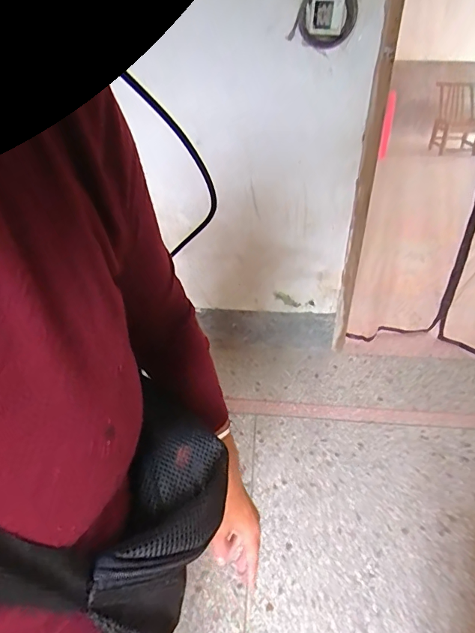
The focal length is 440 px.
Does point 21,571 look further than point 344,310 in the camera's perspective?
No

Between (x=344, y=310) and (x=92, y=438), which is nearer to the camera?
(x=92, y=438)

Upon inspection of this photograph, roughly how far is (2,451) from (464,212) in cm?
182.5

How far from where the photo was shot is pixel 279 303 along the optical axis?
175.5 centimetres

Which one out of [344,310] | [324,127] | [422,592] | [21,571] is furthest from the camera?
[344,310]

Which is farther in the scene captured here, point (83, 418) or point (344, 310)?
point (344, 310)

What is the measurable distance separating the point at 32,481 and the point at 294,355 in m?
1.655

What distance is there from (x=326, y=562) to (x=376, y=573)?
126mm

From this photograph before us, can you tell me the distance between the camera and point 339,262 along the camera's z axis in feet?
5.441

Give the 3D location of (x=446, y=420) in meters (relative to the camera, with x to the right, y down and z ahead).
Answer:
(0.758, 0.375, 1.618)

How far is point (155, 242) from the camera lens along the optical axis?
0.365 metres

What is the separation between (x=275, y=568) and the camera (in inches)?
45.11

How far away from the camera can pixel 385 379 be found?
1738 millimetres

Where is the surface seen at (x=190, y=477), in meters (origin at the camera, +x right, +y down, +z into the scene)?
(-0.039, 0.133, 0.368)

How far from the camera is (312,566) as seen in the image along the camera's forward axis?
1.152 meters

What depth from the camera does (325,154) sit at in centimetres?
143.4

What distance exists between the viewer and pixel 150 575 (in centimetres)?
28.4

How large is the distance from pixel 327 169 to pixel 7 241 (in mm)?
1413

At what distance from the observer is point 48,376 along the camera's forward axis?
20.0 cm

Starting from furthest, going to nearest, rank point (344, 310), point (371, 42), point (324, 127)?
point (344, 310), point (324, 127), point (371, 42)

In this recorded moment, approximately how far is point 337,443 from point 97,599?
132.9 centimetres

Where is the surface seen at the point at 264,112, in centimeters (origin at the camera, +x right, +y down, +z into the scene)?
(8.7, -64.5, 139.7)

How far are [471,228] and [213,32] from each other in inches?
44.83
